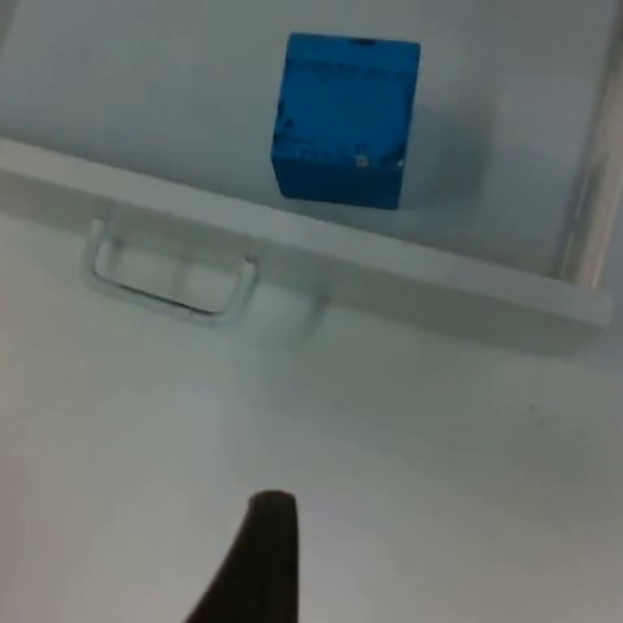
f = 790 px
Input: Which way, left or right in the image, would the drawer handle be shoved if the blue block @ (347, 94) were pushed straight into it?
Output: left
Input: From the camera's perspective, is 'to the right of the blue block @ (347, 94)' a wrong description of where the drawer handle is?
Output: yes
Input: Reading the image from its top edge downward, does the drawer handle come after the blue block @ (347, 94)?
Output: yes
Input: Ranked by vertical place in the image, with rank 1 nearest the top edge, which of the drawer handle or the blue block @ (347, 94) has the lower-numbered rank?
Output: the blue block
